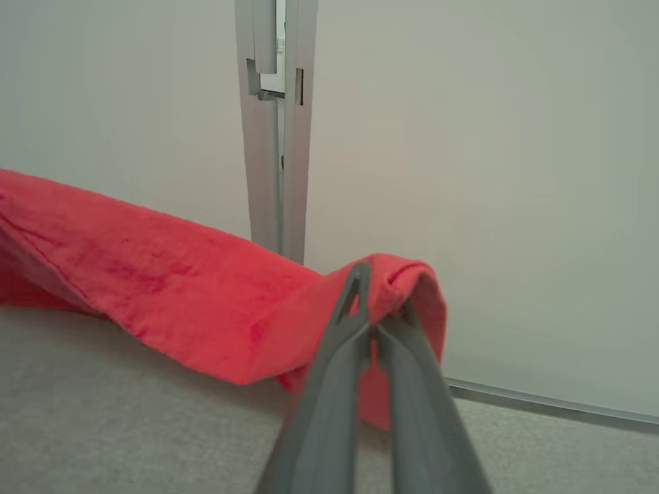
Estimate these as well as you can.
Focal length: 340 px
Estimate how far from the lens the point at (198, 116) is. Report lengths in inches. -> Around 16in
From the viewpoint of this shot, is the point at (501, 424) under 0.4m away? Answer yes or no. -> Yes
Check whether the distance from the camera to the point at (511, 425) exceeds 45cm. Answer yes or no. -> No
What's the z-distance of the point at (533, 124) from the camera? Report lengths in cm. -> Around 33cm
